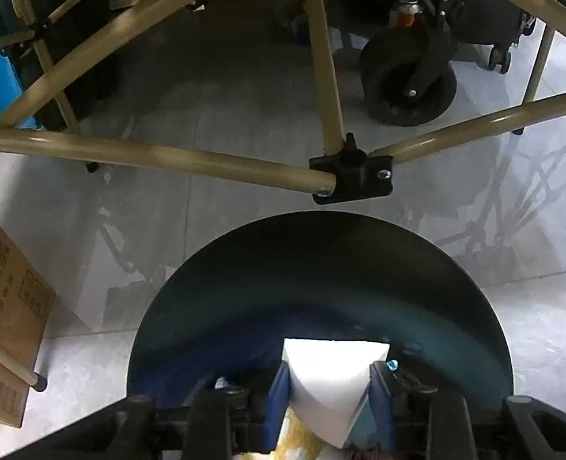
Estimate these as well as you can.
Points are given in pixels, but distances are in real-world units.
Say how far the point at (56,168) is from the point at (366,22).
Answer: 82.7 cm
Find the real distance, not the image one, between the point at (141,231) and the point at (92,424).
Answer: 61.4 cm
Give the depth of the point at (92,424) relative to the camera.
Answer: 7.9 cm
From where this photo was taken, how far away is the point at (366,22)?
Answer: 103.3 cm
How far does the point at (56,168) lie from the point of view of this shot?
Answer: 79.4 cm
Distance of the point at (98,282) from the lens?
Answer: 61.0 cm
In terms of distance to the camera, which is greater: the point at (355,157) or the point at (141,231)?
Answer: the point at (141,231)
